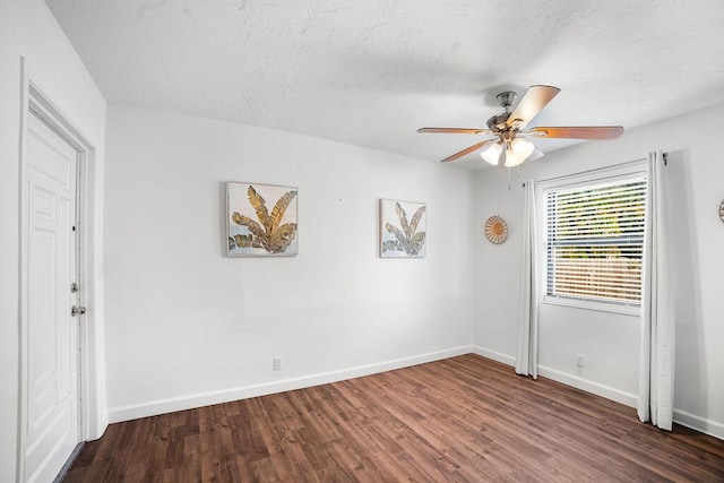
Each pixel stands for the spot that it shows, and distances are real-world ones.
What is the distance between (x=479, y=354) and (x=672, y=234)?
244 centimetres

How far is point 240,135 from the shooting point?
291 centimetres

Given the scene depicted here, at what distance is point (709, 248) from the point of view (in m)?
2.44

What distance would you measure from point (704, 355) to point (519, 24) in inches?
110

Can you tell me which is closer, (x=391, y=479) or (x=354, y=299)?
(x=391, y=479)

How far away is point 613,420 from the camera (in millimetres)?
2602

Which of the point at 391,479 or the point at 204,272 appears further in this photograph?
the point at 204,272

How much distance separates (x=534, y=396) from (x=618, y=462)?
96 cm

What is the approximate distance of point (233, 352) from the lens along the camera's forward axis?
2.88 meters

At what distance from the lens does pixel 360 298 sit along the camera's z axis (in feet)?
11.6

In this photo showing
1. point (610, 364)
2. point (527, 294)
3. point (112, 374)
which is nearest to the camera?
point (112, 374)

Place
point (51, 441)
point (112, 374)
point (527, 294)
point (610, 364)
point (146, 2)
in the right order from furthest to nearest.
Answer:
point (527, 294) → point (610, 364) → point (112, 374) → point (51, 441) → point (146, 2)

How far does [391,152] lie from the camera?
3.71 m

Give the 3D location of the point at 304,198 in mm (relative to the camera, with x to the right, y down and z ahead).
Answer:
(-563, -424, 3207)

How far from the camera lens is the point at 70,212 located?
2.08 metres

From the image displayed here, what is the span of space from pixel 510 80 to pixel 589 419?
2.67 meters

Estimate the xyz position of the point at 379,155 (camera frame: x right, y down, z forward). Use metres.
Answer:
(0.20, -0.97, 3.66)

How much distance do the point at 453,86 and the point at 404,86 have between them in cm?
33

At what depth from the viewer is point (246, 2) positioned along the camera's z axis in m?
1.49

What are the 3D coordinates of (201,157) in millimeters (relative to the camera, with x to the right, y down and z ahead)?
(-1362, -712, 2768)

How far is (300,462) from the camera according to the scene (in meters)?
2.05

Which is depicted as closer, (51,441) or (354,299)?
(51,441)

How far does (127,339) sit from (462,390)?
2.92 metres
